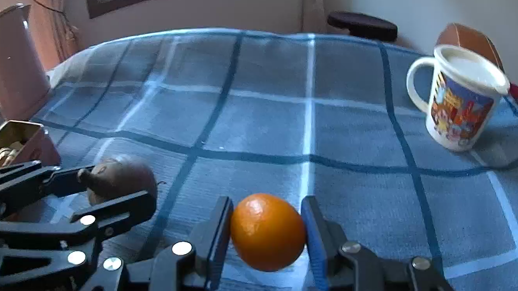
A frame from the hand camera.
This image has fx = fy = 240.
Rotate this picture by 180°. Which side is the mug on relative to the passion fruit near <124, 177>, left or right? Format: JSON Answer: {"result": "left"}
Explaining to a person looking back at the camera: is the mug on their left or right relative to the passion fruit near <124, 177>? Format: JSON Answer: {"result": "left"}
